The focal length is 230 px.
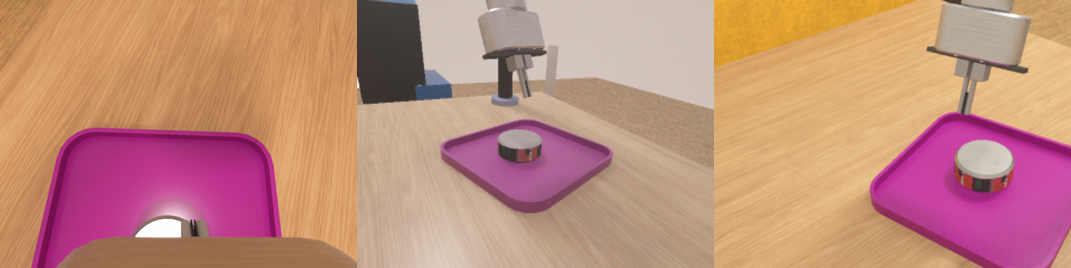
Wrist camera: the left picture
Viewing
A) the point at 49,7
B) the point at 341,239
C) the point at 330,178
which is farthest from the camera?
the point at 49,7

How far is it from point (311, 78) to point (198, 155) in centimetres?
20.8

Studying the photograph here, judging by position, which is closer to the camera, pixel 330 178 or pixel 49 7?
pixel 330 178

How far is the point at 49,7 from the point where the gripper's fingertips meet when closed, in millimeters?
429

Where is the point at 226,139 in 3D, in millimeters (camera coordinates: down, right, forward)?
(7, 61, 299)

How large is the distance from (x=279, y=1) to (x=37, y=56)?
407 millimetres

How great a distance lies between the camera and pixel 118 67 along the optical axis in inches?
13.73

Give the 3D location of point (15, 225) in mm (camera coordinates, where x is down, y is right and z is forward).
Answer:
(106, -190, 269)

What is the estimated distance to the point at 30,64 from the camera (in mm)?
350

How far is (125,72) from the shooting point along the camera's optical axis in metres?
0.345

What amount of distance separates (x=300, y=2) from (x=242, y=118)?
0.250 m

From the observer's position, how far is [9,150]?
30.2cm

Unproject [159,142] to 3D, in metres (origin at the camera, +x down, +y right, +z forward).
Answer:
(0.011, -0.024, 0.303)

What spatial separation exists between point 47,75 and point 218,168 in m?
0.282

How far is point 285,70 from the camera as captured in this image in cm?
34.7

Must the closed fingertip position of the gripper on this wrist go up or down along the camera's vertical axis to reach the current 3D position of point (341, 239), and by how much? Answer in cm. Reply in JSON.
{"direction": "down", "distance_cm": 6.0}

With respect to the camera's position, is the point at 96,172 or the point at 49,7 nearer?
the point at 96,172

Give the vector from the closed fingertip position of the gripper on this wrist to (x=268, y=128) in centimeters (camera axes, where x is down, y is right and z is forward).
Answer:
(-6.7, 11.2, 16.2)

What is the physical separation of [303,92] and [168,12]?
0.250 metres

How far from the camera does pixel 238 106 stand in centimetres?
32.5

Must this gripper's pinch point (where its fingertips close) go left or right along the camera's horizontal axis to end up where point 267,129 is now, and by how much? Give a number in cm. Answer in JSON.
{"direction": "right", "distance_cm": 11.0}

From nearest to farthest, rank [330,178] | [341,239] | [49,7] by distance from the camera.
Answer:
[341,239] → [330,178] → [49,7]

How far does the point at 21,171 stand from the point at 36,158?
2.2cm

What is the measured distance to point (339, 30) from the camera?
1.230 feet

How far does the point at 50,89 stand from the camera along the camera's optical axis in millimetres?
335

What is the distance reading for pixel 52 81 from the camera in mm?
340
